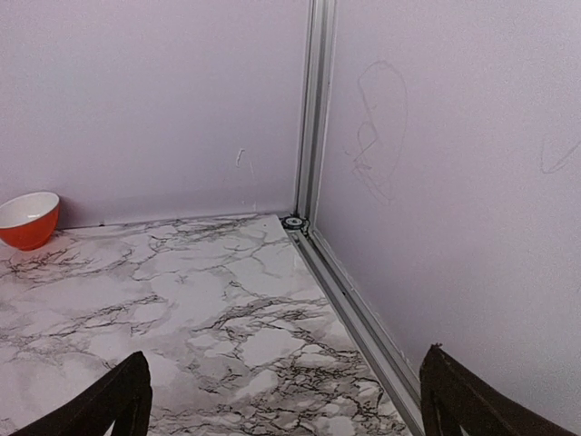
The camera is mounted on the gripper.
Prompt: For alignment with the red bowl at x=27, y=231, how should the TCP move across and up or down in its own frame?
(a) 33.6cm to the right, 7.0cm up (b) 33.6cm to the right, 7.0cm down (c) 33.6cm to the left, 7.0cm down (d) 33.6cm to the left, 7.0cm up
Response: c

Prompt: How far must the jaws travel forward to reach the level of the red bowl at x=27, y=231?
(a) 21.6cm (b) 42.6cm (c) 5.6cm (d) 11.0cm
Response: a

